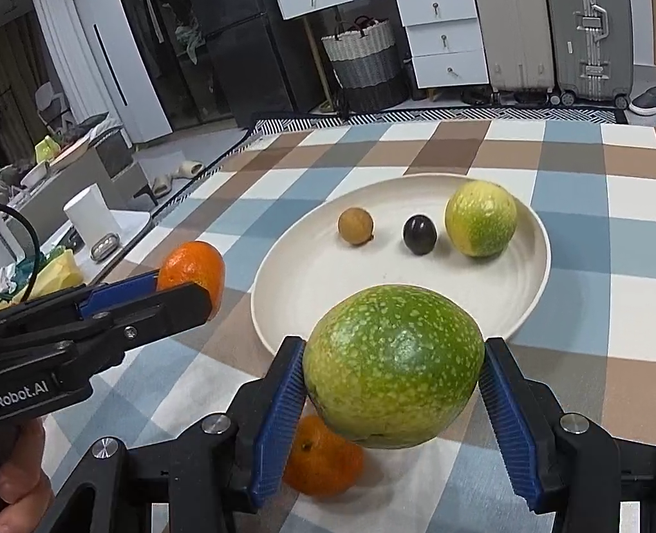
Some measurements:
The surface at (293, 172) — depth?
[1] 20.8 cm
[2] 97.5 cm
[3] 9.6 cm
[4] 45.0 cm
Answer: 4
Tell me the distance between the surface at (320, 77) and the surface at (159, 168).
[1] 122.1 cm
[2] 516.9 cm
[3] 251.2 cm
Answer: 1
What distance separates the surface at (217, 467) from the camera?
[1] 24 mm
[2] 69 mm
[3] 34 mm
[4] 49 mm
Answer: 2
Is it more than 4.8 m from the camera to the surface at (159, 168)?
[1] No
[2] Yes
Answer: 1
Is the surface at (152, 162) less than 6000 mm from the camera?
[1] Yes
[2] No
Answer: 1
